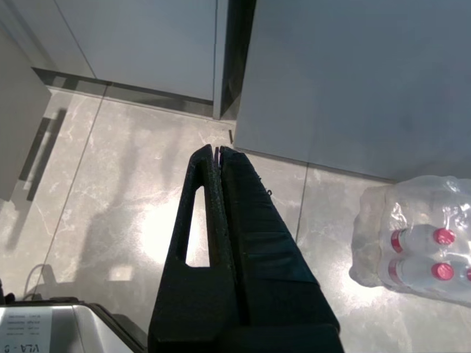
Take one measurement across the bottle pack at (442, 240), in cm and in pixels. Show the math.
True size ~ 25.2 cm
Edge pixels: (442, 177), (442, 300)
Size in the image = 300 - 177 = 123 px
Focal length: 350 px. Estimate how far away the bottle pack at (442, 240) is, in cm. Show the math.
Distance from the camera = focal length * true size / size in the image = 350 * 25.2 / 123 = 71.7 cm
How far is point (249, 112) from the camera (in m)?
0.736
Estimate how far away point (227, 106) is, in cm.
92.4
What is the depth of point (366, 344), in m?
0.788
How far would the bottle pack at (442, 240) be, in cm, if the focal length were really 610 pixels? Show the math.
Distance from the camera = focal length * true size / size in the image = 610 * 25.2 / 123 = 125.0 cm
